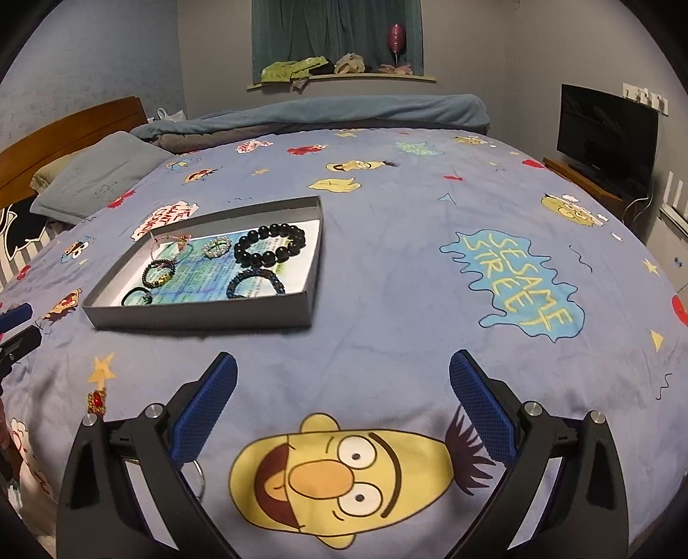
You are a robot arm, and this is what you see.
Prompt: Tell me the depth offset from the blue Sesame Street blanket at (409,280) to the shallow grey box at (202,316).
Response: -0.040 m.

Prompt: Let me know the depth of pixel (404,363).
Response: 0.167 m.

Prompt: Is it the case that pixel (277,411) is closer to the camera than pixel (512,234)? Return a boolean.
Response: True

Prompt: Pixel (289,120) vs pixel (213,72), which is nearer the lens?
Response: Pixel (289,120).

